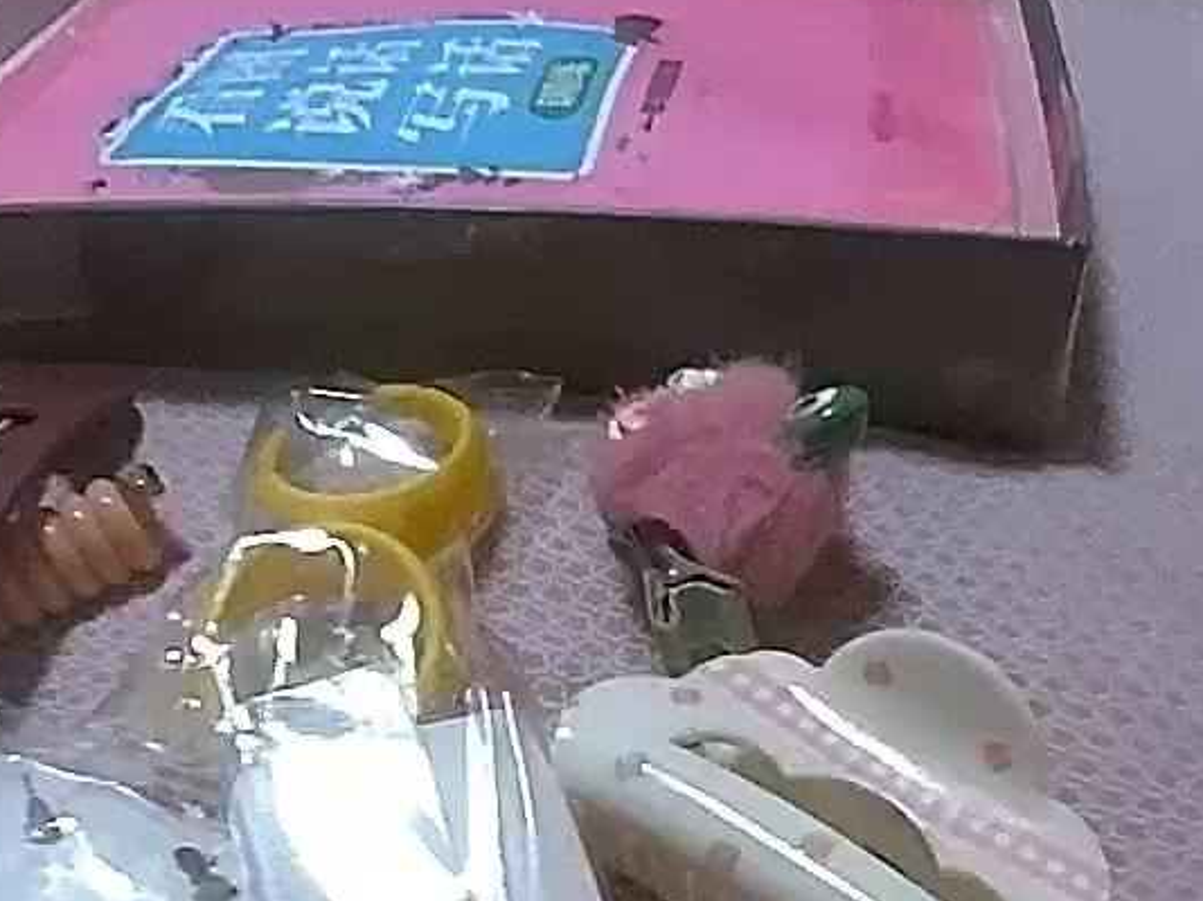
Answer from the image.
Operator: Work out how far the pink fuzzy charm @ x=726, y=465 is from the camera's viewpoint. (Unit: centimetres)
Robot: 18.4 centimetres from the camera.
Operator: Tell me the width of the pink fuzzy charm @ x=726, y=465 in the real world. (Unit: centimetres)
Robot: I'd say 3.5 centimetres.
